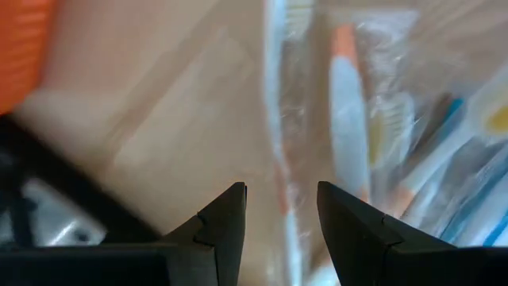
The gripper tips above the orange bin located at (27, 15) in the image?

No.

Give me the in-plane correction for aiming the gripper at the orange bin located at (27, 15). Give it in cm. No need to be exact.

10 cm left and 7 cm up to line up with the orange bin.

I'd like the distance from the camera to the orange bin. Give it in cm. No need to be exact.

Depth: 10 cm.

